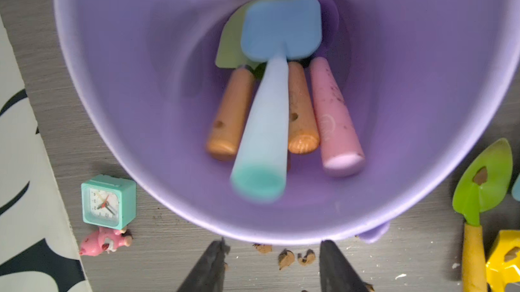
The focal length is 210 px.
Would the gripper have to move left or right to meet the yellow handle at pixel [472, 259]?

Right.

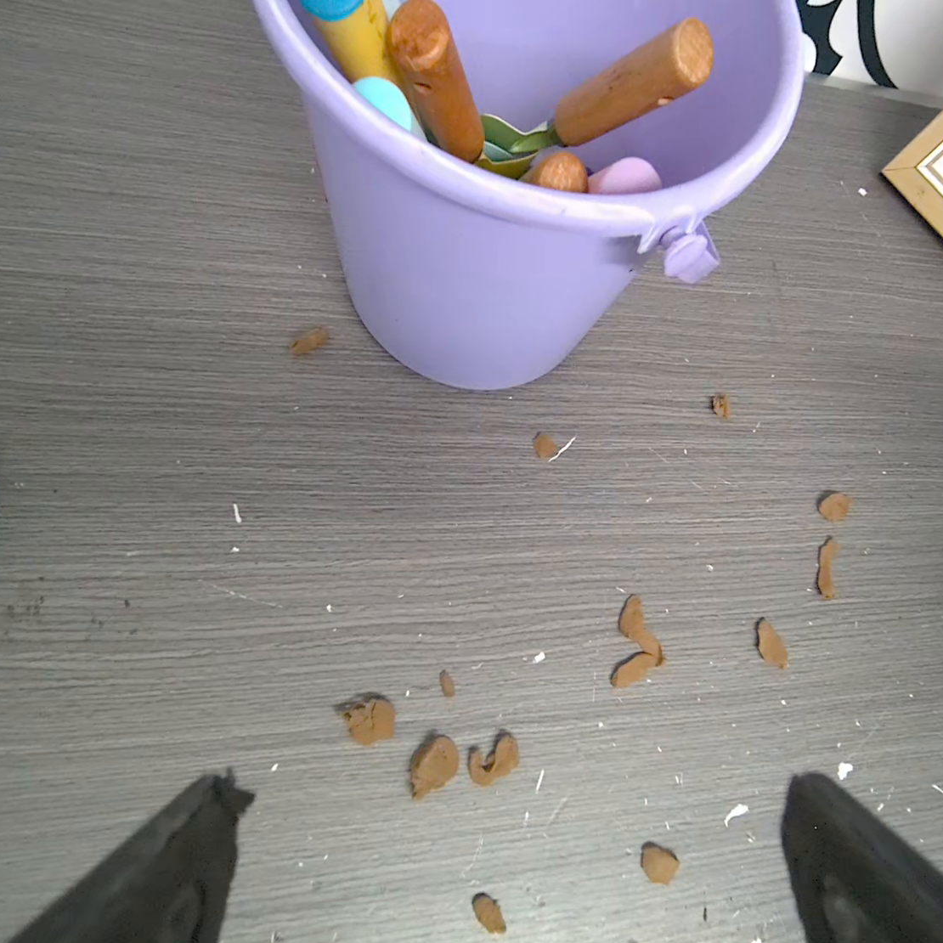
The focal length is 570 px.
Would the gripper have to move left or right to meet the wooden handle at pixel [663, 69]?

Right.

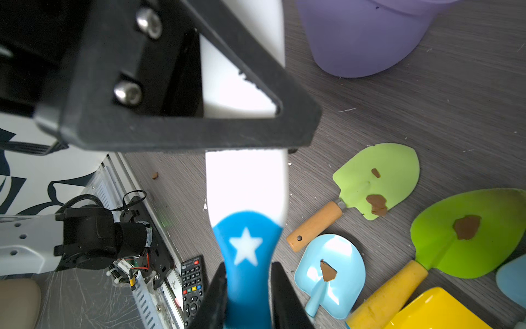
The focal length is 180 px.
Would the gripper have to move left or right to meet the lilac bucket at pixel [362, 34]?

Right.

